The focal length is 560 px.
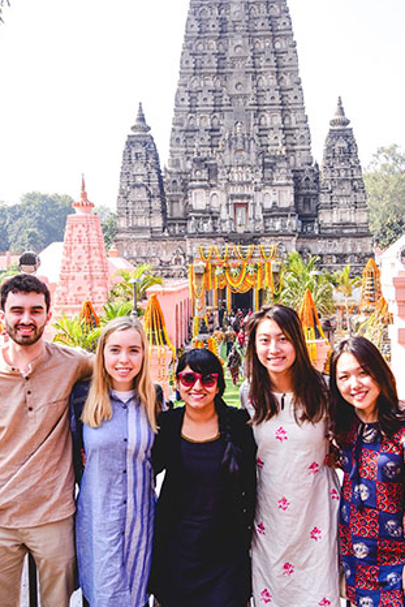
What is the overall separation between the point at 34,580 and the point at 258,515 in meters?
1.27

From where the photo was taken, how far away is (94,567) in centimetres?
241

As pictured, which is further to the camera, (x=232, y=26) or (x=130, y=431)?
(x=232, y=26)

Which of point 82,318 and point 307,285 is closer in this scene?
point 82,318

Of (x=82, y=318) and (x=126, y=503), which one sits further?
(x=82, y=318)

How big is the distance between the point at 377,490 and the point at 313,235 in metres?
30.2

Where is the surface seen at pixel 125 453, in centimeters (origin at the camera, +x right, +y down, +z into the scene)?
(-32, 63, 237)

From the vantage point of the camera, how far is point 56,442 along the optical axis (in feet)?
8.08

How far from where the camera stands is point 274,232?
30264mm

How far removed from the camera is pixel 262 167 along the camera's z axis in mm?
30862

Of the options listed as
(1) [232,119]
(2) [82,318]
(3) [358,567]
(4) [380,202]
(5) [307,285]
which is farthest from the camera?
(4) [380,202]

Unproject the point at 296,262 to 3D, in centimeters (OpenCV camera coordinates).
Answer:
(328, -144, 1949)

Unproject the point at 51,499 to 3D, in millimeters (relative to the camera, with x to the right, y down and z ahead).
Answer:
(-645, 837, 2434)

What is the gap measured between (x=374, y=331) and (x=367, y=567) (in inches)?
294

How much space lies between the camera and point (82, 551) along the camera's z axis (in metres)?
2.47

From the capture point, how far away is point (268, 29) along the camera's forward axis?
1252 inches

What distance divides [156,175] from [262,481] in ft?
105

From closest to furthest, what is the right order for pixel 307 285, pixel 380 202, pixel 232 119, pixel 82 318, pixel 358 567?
pixel 358 567 → pixel 82 318 → pixel 307 285 → pixel 232 119 → pixel 380 202

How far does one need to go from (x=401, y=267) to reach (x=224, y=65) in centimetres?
2832

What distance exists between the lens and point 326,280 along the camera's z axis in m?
18.6

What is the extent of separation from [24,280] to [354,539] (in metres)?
1.77

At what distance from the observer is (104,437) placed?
2355 mm

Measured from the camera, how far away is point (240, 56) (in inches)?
1250
